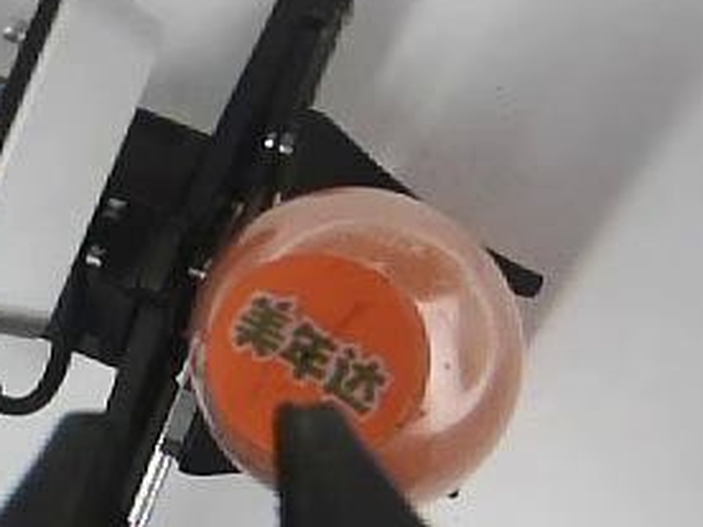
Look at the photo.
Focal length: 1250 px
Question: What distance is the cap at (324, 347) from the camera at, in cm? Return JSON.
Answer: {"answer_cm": 16.9}

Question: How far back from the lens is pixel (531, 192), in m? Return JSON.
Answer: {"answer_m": 0.403}

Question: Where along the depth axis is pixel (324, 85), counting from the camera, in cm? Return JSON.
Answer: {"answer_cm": 41.4}

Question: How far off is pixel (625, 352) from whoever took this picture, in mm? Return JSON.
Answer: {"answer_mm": 398}

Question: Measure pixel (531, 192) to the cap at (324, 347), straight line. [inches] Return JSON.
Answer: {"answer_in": 9.6}

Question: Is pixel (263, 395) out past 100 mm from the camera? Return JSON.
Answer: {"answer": true}

